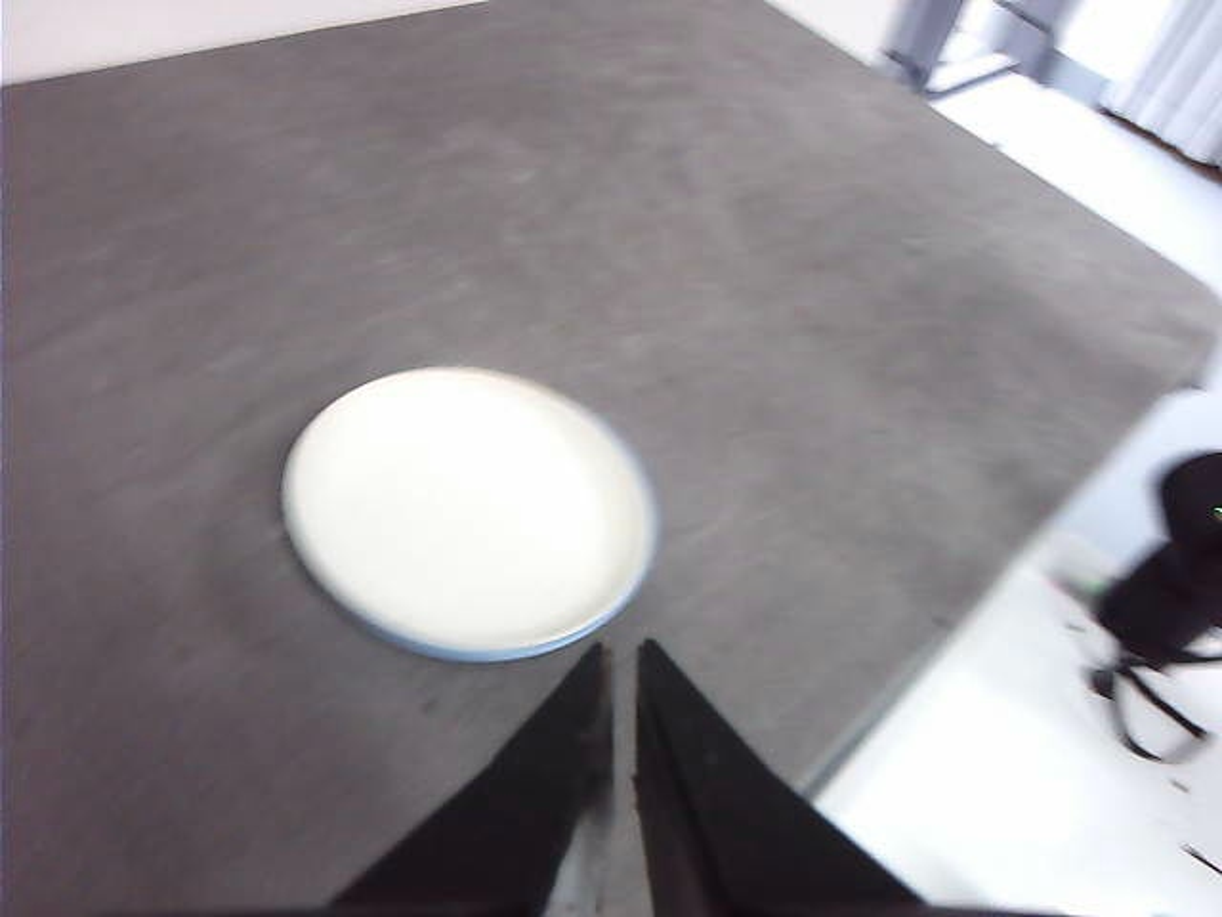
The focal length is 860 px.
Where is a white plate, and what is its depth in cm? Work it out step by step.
Location: (468, 511)
Opposite edges: (303, 430), (631, 594)
Apparent size = sqrt((631 - 303)^2 + (594 - 430)^2) = 367 px
True size: about 21.9 cm
Depth = focal length * true size / apparent size = 860 * 21.9 / 367 = 51.3 cm
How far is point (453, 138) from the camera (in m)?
0.78
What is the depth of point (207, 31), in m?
0.77
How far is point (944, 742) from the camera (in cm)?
50.0
